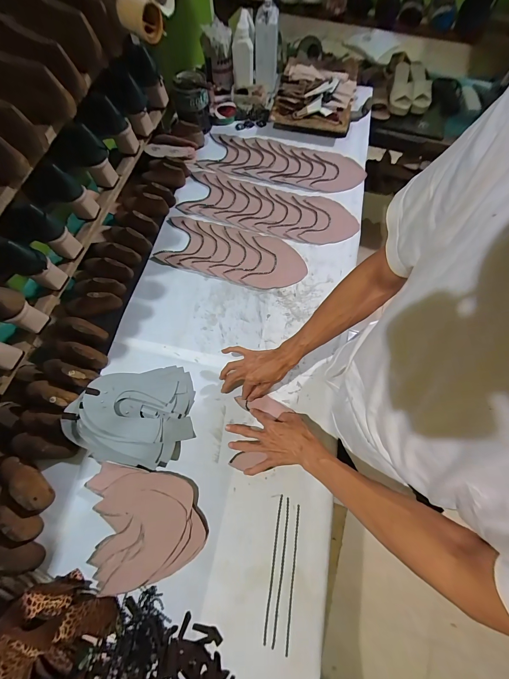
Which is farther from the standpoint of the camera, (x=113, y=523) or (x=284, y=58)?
(x=284, y=58)

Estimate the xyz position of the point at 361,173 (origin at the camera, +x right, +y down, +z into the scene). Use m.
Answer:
(0.339, -0.526, 0.845)

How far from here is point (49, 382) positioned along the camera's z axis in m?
0.62

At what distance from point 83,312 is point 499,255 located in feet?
2.58

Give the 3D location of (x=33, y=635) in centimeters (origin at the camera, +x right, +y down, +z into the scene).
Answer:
(-35.4, 47.4, 42.5)

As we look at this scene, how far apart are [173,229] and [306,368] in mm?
555

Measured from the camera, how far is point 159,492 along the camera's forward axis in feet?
1.80

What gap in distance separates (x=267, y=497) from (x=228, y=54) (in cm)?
132.1

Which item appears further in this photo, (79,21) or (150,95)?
(150,95)

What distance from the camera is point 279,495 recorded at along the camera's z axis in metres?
0.56

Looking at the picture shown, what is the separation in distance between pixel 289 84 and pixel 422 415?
1110mm

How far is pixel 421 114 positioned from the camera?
114.7cm

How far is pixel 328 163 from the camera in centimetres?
86.3

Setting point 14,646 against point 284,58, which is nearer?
point 14,646

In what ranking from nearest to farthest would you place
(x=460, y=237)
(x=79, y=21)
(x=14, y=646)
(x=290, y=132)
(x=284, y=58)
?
(x=460, y=237), (x=14, y=646), (x=79, y=21), (x=290, y=132), (x=284, y=58)

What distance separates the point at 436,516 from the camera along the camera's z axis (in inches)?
12.35

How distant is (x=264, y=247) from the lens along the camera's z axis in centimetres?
76.0

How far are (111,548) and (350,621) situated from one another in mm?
1170

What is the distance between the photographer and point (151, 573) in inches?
19.77

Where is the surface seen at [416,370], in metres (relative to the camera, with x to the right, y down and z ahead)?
(0.169, 0.033, 0.279)

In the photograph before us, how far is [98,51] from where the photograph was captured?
1.785 ft

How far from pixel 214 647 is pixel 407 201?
2.573ft

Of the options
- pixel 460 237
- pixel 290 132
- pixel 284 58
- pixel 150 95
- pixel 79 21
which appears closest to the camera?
pixel 460 237
